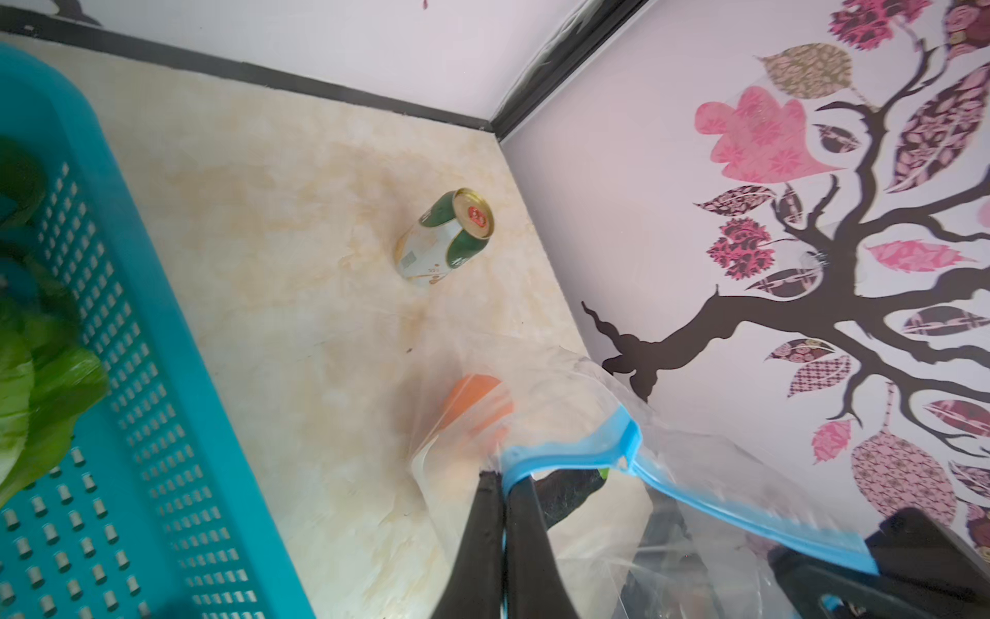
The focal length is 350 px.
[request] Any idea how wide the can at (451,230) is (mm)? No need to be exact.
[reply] 63
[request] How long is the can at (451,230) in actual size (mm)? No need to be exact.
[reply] 118
